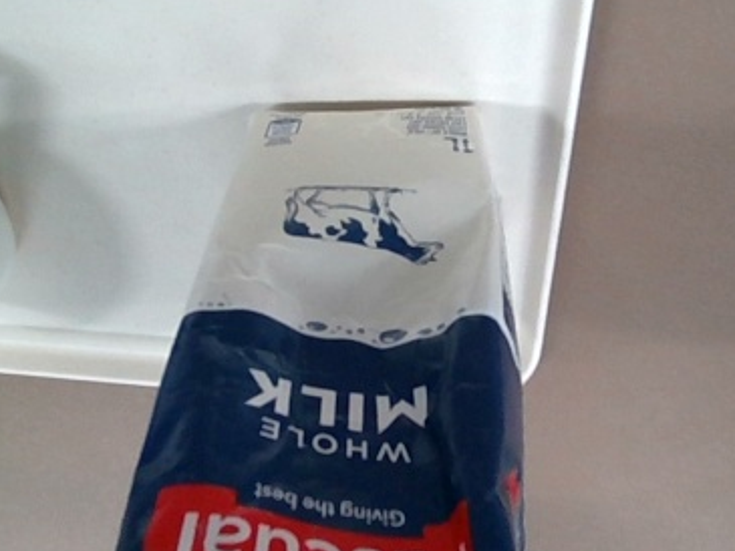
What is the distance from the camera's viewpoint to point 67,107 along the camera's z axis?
0.909 feet

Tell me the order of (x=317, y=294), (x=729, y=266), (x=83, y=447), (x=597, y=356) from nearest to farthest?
(x=317, y=294) < (x=729, y=266) < (x=597, y=356) < (x=83, y=447)

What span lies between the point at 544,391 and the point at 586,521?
0.321 ft

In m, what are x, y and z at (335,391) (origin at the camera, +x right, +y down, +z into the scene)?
(-0.006, 0.022, 0.150)

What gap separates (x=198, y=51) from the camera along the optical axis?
257 millimetres

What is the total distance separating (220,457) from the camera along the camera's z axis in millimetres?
135

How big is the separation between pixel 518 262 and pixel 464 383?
0.147m

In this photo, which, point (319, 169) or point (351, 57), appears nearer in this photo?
point (319, 169)

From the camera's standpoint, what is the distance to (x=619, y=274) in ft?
0.950

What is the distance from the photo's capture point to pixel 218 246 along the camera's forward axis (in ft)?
0.621

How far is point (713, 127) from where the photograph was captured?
0.818 ft

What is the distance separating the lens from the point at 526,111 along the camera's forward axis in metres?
0.252

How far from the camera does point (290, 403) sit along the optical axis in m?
0.147

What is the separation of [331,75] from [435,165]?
0.061m

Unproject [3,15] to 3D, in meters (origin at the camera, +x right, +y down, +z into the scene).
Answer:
(-0.119, -0.085, 0.260)

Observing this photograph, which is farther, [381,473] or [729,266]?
[729,266]

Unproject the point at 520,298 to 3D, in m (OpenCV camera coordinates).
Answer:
(0.059, 0.009, 0.297)

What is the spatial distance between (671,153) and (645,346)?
87mm

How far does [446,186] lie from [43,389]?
0.260m

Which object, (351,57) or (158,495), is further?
(351,57)

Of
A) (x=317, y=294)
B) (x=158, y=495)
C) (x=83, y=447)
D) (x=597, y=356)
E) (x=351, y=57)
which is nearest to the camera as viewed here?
(x=158, y=495)

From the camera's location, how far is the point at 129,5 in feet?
0.824

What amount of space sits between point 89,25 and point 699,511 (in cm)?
33.6
